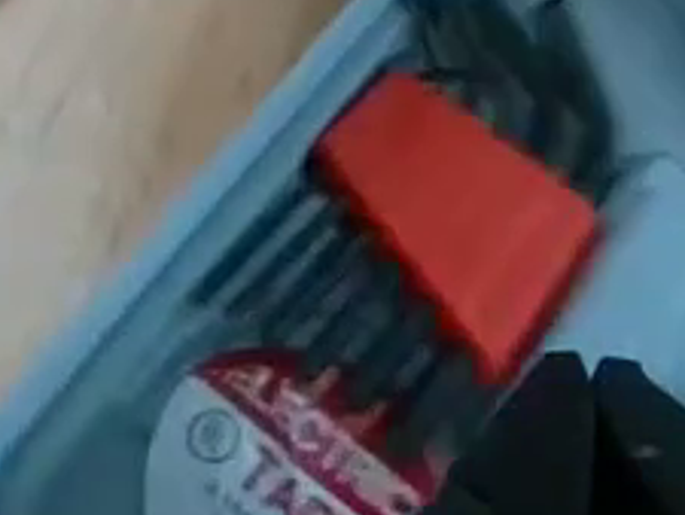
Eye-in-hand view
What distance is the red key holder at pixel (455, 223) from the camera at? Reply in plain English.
The red key holder at pixel (455, 223) sits about 12.1 cm away.
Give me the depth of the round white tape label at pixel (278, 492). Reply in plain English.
The camera is 11.3 cm from the round white tape label at pixel (278, 492).
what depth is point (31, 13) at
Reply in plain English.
About 13.7 cm from the camera.
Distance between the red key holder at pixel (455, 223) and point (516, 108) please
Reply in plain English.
It's about 2.1 cm.
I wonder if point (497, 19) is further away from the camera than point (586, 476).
Yes.
